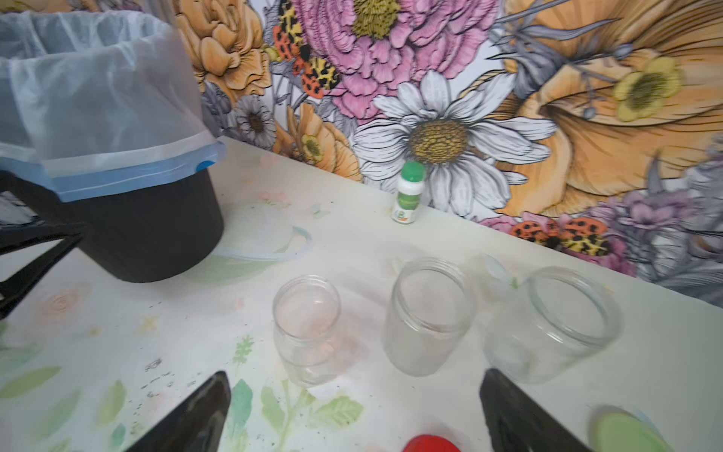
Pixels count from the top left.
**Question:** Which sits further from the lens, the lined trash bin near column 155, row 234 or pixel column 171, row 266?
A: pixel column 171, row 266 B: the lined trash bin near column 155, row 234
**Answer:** A

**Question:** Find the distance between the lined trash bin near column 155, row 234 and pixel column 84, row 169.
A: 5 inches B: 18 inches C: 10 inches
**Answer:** A

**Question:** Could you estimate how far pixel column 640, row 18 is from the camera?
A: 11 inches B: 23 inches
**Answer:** A

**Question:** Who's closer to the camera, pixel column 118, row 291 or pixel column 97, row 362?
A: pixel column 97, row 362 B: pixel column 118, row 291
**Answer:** A

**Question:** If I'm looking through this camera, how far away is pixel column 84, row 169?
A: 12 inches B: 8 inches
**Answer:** B

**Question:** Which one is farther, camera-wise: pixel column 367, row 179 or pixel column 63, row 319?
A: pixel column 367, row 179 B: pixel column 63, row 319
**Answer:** A

